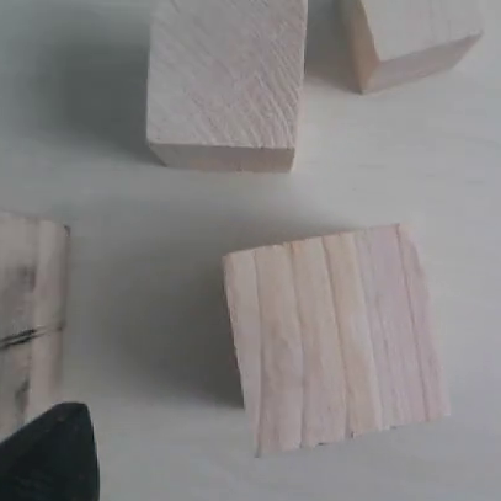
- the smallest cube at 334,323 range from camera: 17.9 cm.
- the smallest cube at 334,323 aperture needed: 5.9 cm.
